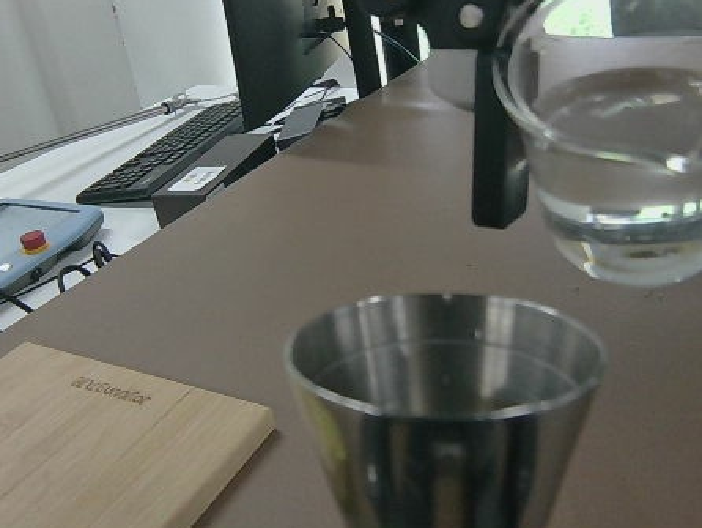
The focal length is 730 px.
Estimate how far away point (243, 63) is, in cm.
91.4
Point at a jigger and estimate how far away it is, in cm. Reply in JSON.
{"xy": [414, 421], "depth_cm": 21.0}
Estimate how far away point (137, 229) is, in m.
1.025
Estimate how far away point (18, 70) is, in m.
2.411
